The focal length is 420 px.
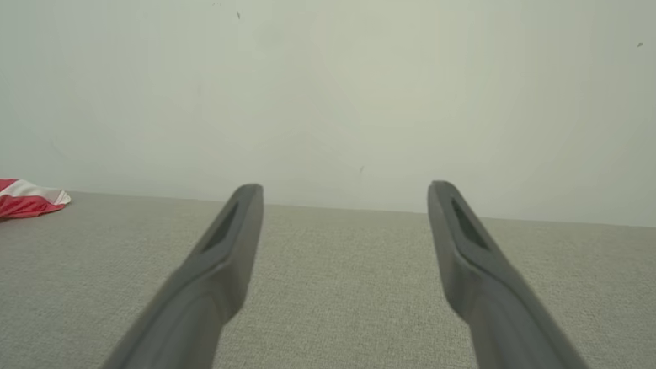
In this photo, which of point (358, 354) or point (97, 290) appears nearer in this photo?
point (358, 354)

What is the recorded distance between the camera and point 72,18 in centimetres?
74.5

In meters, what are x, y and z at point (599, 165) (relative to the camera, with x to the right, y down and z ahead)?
(0.410, -0.029, 0.591)

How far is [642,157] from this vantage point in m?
0.572

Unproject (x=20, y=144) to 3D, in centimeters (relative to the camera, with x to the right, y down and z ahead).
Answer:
(-62.0, -8.1, 86.4)

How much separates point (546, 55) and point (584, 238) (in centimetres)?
27.6

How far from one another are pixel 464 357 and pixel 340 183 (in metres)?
0.448

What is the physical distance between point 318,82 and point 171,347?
62.4 cm

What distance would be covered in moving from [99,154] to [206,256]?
84.3cm

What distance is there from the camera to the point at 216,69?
0.704 metres

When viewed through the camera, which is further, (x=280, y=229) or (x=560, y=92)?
(x=560, y=92)

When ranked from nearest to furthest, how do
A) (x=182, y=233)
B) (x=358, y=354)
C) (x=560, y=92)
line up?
(x=358, y=354)
(x=182, y=233)
(x=560, y=92)

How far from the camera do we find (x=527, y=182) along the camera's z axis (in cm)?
62.7

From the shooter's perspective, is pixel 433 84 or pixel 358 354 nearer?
pixel 358 354

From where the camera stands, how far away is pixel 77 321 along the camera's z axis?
34.6cm

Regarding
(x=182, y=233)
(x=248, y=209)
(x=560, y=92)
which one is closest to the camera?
(x=248, y=209)

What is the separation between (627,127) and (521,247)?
308 mm

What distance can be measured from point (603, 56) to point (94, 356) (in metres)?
0.679

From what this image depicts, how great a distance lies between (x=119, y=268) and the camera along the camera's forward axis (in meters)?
0.414

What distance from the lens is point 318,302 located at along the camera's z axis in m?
0.351

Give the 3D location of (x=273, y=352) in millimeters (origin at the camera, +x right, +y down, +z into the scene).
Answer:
(-40, 122, 303)

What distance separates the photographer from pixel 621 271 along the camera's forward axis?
1.249ft

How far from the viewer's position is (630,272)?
0.378 metres
